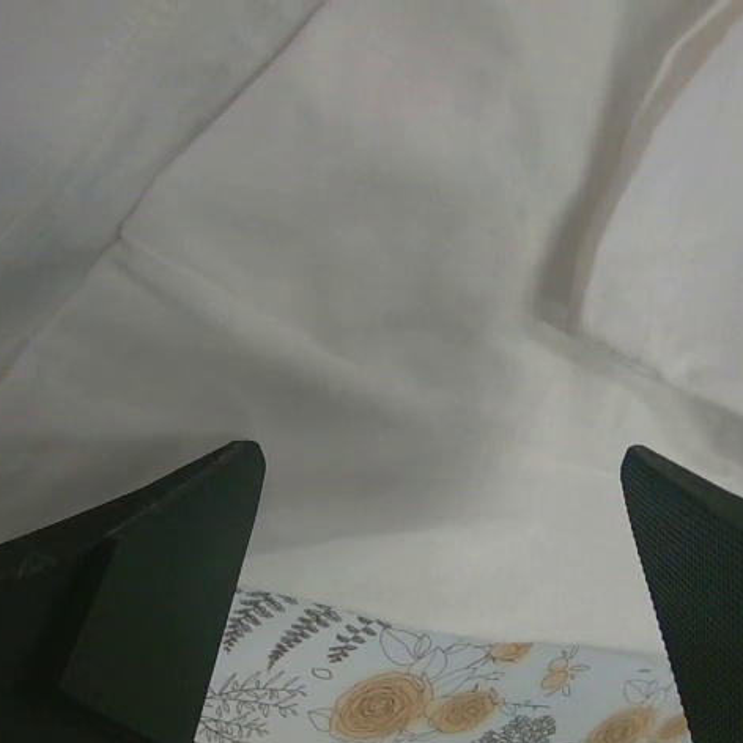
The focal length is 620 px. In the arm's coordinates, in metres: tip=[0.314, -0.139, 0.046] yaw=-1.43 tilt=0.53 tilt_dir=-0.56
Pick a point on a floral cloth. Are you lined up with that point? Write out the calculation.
Floral cloth: at (314, 677)
Going straight down, the gripper lands at: (398, 398)
Gap right in the picture ≈ -0.034 m
Gap up in the picture ≈ -0.109 m
Picture right, in the arm's axes = (cos(yaw), sin(yaw)) = (cos(-1.43), sin(-1.43)) = (0.140, -0.990)
Picture up, in the arm's axes = (-sin(yaw), cos(yaw)) = (0.990, 0.140)
Move = gap right × picture right + gap up × picture up = -0.034 × (0.140, -0.990) + (-0.109) × (0.990, 0.140) = (-0.113, 0.018) m
Target = tip + move = (0.314, -0.139) + (-0.113, 0.018) = (0.201, -0.121) m
Length of the move = √((-0.113)² + 0.018²) = 0.114 m
Lined up (within 0.02 m)? 0.114 ≥ 0.02, so no
